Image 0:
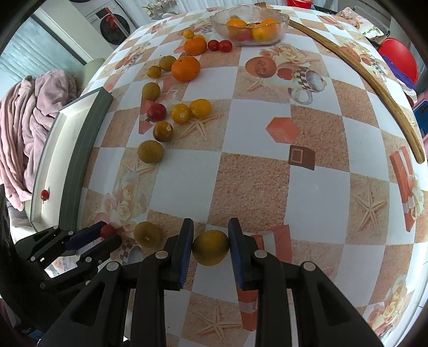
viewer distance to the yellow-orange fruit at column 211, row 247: 10 cm.
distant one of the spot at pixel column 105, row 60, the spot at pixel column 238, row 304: The spot at pixel column 105, row 60.
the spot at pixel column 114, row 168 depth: 19 cm.
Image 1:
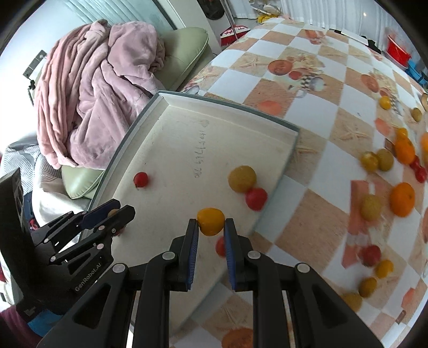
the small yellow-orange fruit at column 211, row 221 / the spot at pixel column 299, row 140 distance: 14 cm.
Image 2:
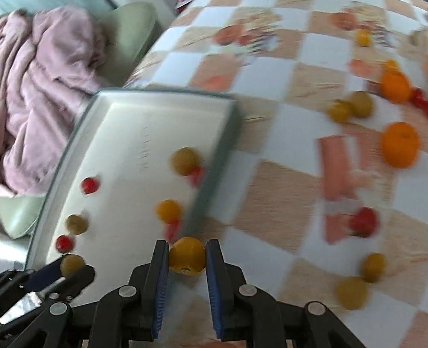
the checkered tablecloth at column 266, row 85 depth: 23 cm.
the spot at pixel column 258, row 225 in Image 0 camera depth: 13 cm.
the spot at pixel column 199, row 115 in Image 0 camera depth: 16 cm.
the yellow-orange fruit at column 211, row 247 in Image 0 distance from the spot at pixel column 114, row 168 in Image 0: 16 cm.
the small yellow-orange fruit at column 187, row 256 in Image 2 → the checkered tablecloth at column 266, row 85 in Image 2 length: 20 cm.
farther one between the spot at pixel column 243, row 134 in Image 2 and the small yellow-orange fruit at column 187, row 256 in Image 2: The spot at pixel column 243, row 134 in Image 2.
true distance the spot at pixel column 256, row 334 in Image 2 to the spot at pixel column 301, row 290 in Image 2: 12 cm.
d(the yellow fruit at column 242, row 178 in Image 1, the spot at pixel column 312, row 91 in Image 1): 18 cm.
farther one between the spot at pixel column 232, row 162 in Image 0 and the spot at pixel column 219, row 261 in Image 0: The spot at pixel column 232, row 162 in Image 0.
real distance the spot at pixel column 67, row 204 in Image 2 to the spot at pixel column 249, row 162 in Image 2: 25 cm.
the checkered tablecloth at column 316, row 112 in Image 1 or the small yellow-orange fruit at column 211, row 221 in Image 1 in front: The small yellow-orange fruit.
